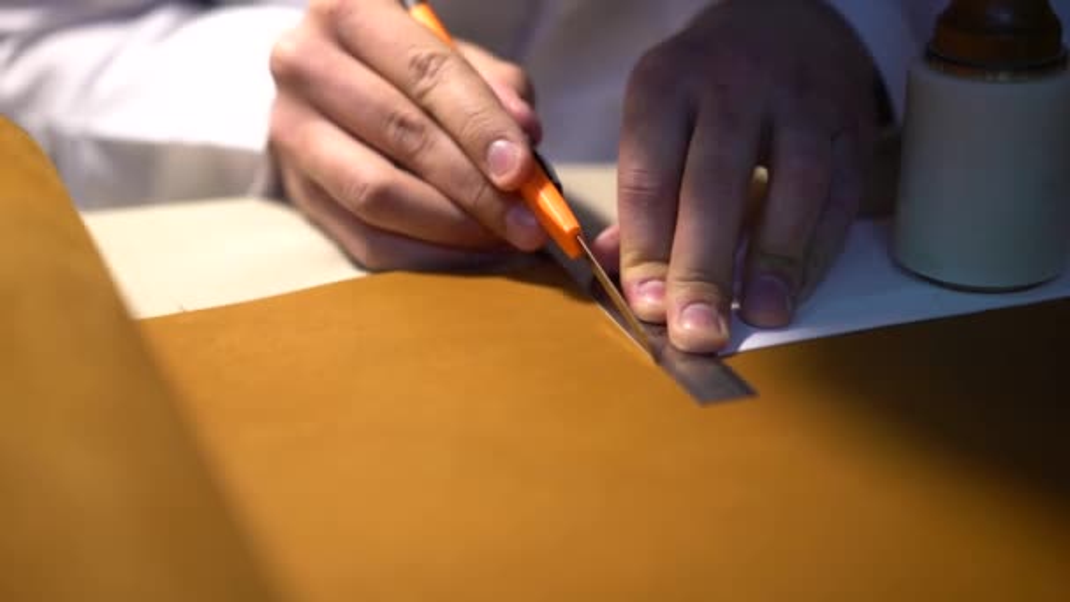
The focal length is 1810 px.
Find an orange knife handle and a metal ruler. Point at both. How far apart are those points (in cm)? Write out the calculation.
Orange knife handle: pixel (551, 212), depth: about 58.0 cm
Metal ruler: pixel (683, 363), depth: about 53.6 cm
Offset in the image plane: about 6.1 cm
Depth offset = 58.0 - 53.6 = 4.4 cm
Total distance = sqrt(offset in the image plane^2 + depth offset^2) = sqrt(6.1^2 + 4.4^2) = 7.5 cm
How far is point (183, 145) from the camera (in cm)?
71.6
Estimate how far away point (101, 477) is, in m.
0.414
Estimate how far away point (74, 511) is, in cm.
40.4
